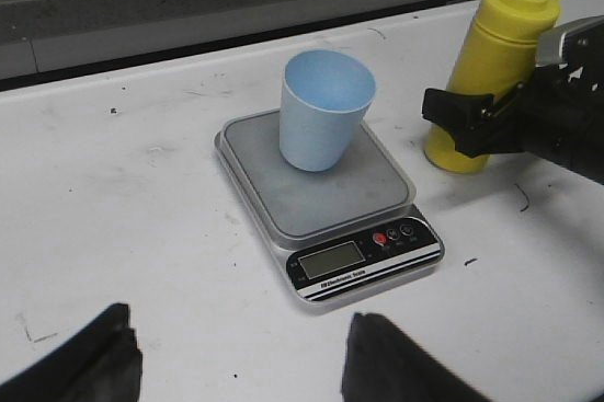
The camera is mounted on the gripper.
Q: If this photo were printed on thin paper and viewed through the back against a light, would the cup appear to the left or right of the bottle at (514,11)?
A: right
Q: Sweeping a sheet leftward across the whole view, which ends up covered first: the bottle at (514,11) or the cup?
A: the bottle
